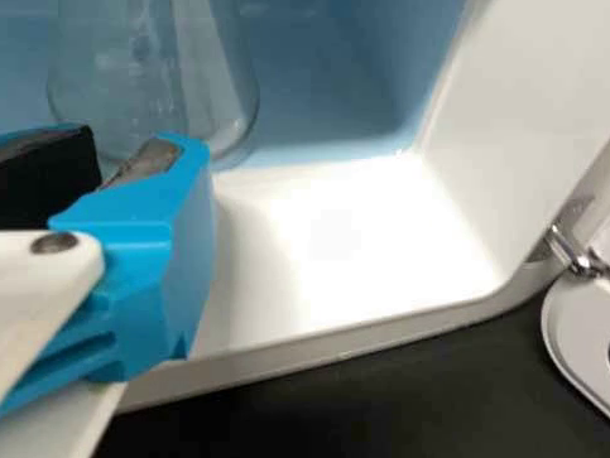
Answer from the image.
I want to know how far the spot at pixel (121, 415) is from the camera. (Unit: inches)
Roughly 7in from the viewpoint.
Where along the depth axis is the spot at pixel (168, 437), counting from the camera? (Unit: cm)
Approximately 18cm.
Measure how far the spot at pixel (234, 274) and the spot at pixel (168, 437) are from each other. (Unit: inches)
About 2in, straight-line.
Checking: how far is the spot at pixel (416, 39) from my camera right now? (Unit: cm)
Close to 24cm.
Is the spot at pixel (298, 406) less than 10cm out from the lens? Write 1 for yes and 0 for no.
0
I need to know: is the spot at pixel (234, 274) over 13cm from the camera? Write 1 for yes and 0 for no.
1
